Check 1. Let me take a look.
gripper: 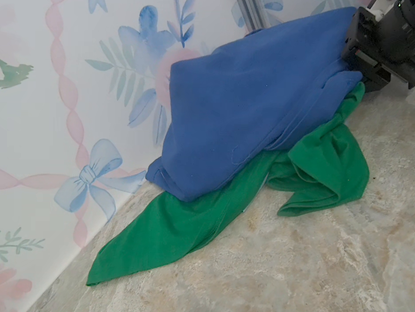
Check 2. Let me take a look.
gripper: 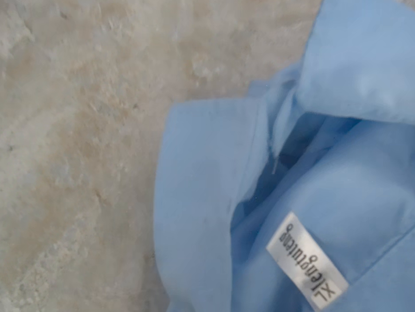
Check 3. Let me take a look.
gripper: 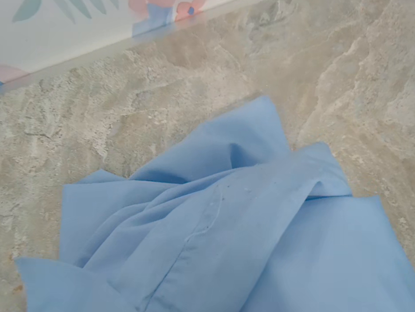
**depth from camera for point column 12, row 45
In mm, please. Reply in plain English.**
Around 335 mm.

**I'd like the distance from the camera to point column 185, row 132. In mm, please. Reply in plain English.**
Depth: 301 mm.

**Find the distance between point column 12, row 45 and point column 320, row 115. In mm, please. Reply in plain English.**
About 327 mm.

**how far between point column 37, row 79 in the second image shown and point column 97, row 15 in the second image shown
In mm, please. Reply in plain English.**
I get 41 mm.

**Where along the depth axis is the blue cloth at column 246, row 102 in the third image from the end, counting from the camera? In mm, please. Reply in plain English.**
The blue cloth at column 246, row 102 in the third image from the end sits about 398 mm away.

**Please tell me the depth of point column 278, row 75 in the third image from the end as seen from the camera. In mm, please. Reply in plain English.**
Point column 278, row 75 in the third image from the end sits about 418 mm away.

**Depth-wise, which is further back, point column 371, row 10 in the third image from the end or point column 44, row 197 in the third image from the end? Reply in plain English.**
Point column 44, row 197 in the third image from the end is farther.

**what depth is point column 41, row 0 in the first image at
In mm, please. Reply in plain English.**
I'd say 495 mm.

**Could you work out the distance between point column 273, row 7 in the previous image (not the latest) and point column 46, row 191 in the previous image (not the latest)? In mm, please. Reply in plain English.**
~155 mm

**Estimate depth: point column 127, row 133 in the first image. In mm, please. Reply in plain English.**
The camera is 600 mm from point column 127, row 133 in the first image.

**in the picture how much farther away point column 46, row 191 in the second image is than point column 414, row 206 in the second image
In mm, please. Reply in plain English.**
Close to 30 mm.

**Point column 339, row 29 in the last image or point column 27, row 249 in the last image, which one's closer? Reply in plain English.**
I'd say point column 27, row 249 in the last image.

